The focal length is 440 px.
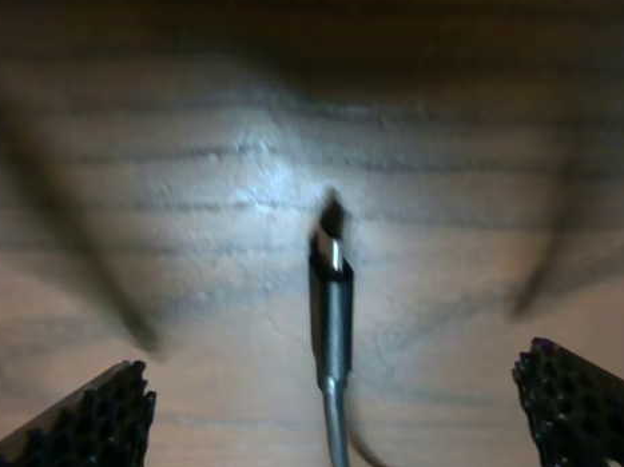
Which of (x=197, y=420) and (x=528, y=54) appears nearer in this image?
(x=528, y=54)

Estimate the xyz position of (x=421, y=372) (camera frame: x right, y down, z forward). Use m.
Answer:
(0.029, 0.037, 0.115)

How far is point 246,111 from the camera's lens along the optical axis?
6.5 centimetres

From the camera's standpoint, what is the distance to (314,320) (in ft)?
0.293

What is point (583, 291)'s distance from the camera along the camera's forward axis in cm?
9.6

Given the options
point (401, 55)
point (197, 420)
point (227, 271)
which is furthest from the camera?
point (197, 420)

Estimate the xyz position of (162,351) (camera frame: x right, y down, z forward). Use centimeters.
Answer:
(-3.5, 2.8, 10.3)

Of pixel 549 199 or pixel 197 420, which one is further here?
pixel 197 420

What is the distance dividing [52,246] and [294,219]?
0.045 m

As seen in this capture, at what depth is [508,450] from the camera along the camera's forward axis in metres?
0.152

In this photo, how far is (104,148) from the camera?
6.8cm

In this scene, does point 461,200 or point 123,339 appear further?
point 123,339

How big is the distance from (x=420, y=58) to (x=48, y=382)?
11.4cm

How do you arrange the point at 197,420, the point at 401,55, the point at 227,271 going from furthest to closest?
the point at 197,420, the point at 227,271, the point at 401,55

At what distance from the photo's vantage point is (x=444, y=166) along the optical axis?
72mm

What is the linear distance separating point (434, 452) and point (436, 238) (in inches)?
4.06

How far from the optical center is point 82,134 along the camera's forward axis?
0.216 feet

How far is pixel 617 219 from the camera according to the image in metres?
0.082

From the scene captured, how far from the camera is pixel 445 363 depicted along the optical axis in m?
0.112

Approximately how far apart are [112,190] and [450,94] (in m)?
0.056

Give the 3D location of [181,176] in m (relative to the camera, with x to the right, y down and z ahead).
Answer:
(-0.021, -0.009, 0.071)

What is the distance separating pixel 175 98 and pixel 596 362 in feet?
0.405

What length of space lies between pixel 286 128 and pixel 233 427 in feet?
0.328
